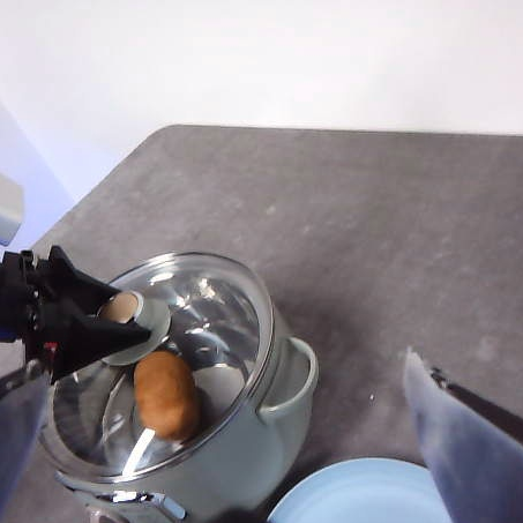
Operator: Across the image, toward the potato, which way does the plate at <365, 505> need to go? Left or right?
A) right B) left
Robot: B)
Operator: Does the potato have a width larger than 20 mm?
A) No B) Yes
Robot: B)
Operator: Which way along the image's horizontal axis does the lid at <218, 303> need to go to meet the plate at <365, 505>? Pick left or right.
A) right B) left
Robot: A)
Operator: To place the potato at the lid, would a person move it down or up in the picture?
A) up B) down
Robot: A)
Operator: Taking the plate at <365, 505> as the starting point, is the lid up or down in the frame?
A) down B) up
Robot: B)
